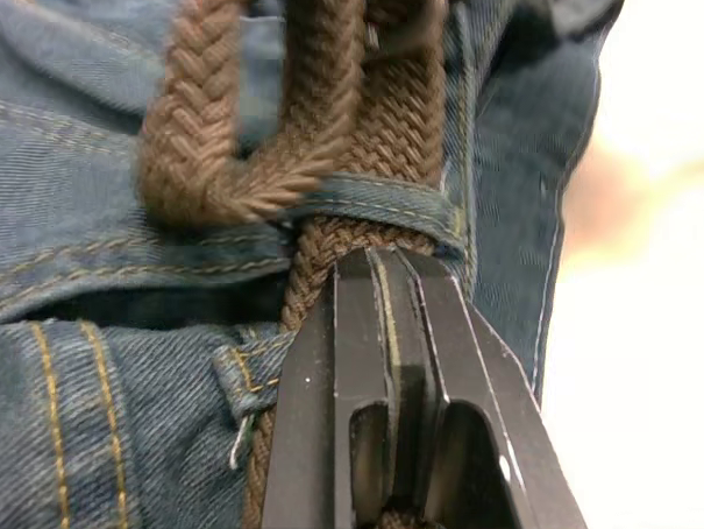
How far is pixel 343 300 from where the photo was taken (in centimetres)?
6.8

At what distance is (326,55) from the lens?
0.085 metres

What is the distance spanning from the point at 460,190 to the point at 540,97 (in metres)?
0.069

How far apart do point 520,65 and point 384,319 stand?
0.146m

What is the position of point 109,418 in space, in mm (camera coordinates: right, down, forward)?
(-39, 25, 73)

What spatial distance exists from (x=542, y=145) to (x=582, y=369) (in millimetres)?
81

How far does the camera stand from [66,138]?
0.414 ft

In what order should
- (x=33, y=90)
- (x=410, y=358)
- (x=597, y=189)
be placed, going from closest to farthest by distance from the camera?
(x=410, y=358), (x=33, y=90), (x=597, y=189)

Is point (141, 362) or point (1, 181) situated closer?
point (141, 362)

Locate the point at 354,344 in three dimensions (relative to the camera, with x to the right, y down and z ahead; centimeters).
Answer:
(0.0, 1.1, 6.1)

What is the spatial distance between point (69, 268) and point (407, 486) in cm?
7.6

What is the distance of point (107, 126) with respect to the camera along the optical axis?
0.417 feet

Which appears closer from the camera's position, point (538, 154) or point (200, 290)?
point (200, 290)

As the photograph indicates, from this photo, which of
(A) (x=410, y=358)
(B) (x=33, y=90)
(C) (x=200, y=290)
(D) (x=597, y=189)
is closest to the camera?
(A) (x=410, y=358)

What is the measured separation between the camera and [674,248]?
16.5 centimetres

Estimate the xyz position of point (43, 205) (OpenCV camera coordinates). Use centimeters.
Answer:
(-7.2, -1.4, 10.6)

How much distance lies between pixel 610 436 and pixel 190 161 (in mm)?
119

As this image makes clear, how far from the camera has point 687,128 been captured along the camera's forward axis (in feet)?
0.708

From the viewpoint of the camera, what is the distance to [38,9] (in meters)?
0.153

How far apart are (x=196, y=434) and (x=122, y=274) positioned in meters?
0.037

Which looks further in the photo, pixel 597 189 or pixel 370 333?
pixel 597 189

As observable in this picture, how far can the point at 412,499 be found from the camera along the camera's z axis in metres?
0.065

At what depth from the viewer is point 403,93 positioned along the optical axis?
9.8cm
